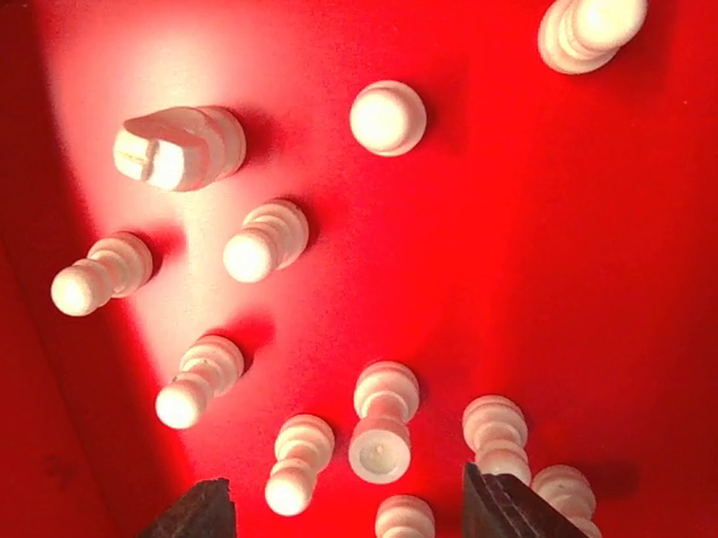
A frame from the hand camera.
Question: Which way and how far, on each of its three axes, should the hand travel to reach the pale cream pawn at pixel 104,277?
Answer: left: 58 millimeters, up: 24 millimeters and forward: 43 millimeters

